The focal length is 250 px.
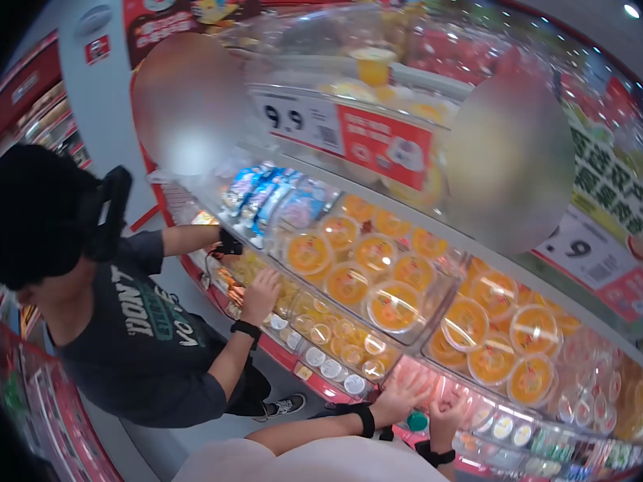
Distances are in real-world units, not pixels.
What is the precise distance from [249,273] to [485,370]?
22.29 inches

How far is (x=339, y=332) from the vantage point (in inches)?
21.10

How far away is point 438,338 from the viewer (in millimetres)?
288

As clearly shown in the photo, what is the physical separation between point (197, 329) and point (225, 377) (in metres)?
0.18

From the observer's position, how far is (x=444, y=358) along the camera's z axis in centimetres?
27.8

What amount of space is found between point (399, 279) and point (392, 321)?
0.291 feet

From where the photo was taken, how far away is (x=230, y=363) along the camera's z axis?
453mm

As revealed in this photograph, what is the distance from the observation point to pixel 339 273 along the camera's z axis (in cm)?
38.3

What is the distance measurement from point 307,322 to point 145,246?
16.52 inches

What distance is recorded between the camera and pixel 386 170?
7.09 inches

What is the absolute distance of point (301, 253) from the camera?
0.37 m

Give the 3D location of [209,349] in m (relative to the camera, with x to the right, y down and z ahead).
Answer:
(-0.287, 0.272, 0.534)

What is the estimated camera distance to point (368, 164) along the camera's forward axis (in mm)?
187

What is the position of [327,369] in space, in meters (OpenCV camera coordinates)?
(0.013, 0.414, 0.716)

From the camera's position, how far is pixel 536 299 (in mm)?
267

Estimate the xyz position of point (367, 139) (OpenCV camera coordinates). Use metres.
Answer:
(0.033, -0.075, 0.167)

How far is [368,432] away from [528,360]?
0.30 m
